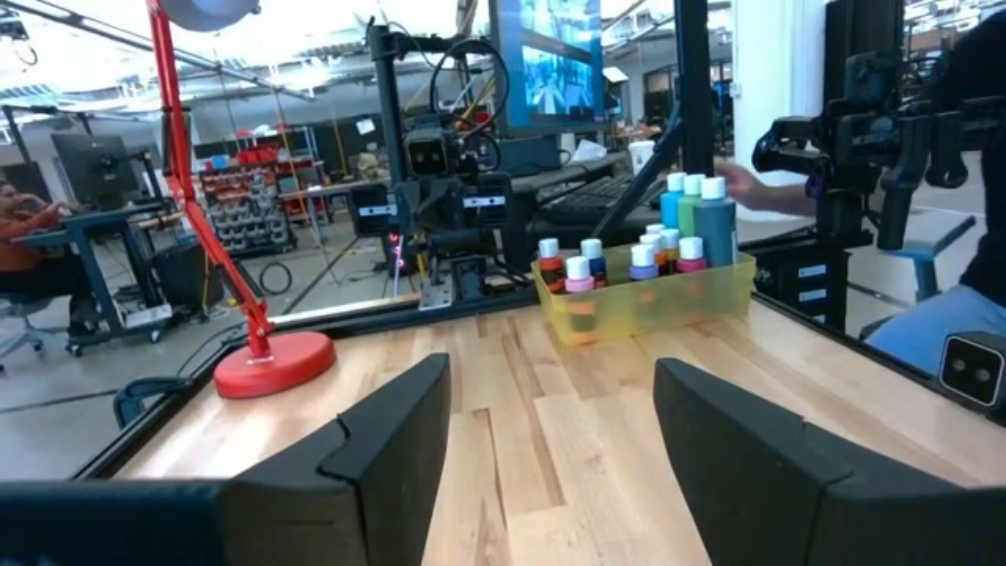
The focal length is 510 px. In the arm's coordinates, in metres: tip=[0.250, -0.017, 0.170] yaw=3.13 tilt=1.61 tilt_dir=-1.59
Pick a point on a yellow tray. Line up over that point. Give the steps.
Yellow tray: at (637, 307)
Going straight down, the gripper lands: below the picture
Error right in the picture ~ 0.095 m
Error up in the picture ~ 0.355 m
Picture right, in the arm's axes = (cos(yaw), sin(yaw)) = (cos(3.13), sin(3.13)) = (-1.000, 0.012)
Picture up, in the arm's axes = (-sin(yaw), cos(yaw)) = (-0.012, -1.000)
Move = error right * picture right + error up * picture up = 0.095 * (-1.000, 0.012) + 0.355 * (-0.012, -1.000) = (-0.099, -0.354) m
Target = tip + move = (0.250, -0.017) + (-0.099, -0.354) = (0.151, -0.371) m
Length of the move = sqrt((-0.099)**2 + (-0.354)**2) = 0.368 m
Already lined up (within 0.02 m)? 0.368 >= 0.02, so no
